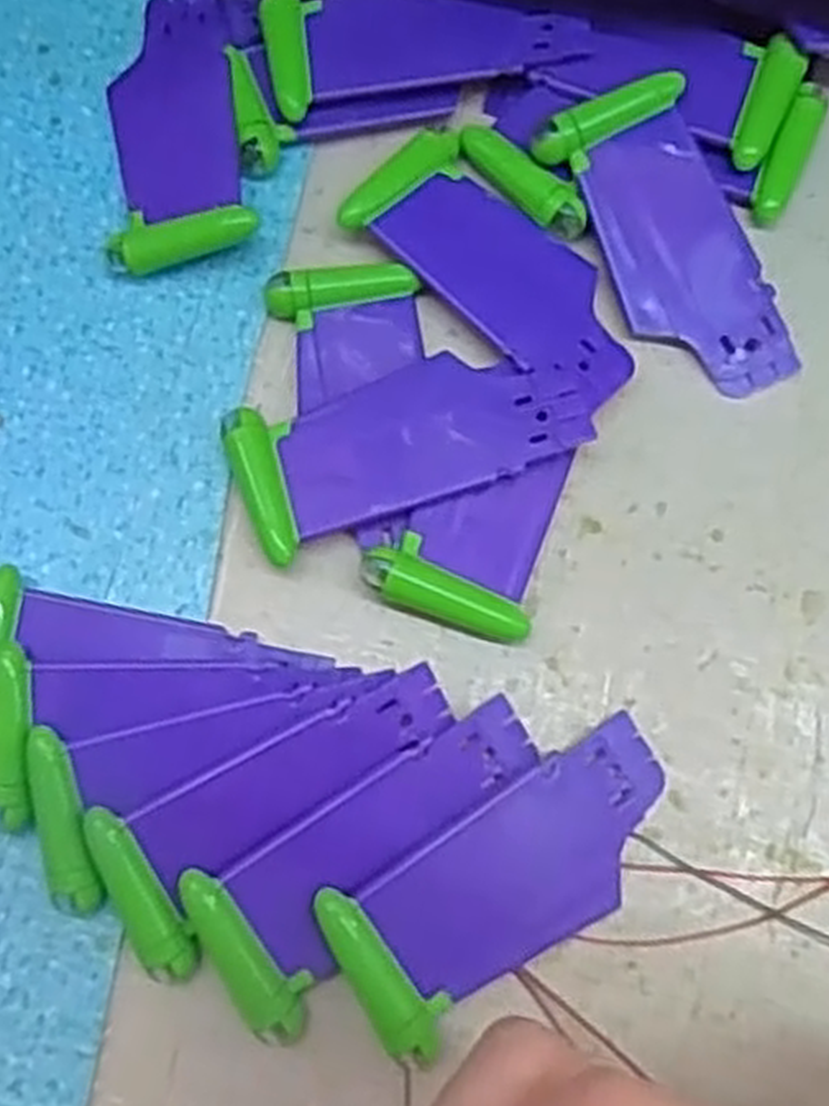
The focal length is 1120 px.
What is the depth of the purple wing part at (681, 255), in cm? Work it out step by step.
Opposite edges: (610, 90), (737, 398)
Real size: about 9.1 cm
Apparent size = sqrt((737 - 610)^2 + (398 - 90)^2) = 333 px
Distance = focal length * real size / apparent size = 1120 * 9.1 / 333 = 30.6 cm
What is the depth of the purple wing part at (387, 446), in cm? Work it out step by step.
Opposite edges: (242, 501), (569, 373)
Real size: about 9.3 cm
Apparent size = sqrt((569 - 242)^2 + (501 - 373)^2) = 351 px
Distance = focal length * real size / apparent size = 1120 * 9.3 / 351 = 29.7 cm
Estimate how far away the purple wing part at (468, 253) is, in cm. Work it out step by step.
Opposite edges: (376, 169), (631, 375)
Real size: about 9.0 cm
Apparent size = sqrt((631 - 376)^2 + (375 - 169)^2) = 328 px
Distance = focal length * real size / apparent size = 1120 * 9.0 / 328 = 30.7 cm
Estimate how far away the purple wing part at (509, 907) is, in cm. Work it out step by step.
Opposite edges: (339, 973), (663, 777)
Real size: about 9.0 cm
Apparent size = sqrt((663 - 339)^2 + (973 - 777)^2) = 379 px
Distance = focal length * real size / apparent size = 1120 * 9.0 / 379 = 26.6 cm
